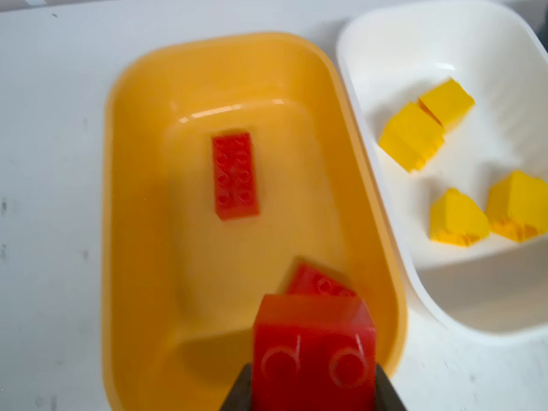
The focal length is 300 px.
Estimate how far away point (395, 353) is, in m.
0.16
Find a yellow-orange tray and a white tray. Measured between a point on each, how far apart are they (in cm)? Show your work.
Yellow-orange tray: pixel (140, 243), depth ≈ 20.3 cm
White tray: pixel (501, 80), depth ≈ 27.1 cm
Offset in the image plane ≈ 31.3 cm
Depth offset = 27.1 - 20.3 = 6.8 cm
Total distance = √(offset in the image plane² + depth offset²) = √(31.3² + 6.8²) = 32.0 cm
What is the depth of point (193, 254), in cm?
23.5
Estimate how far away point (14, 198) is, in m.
0.25
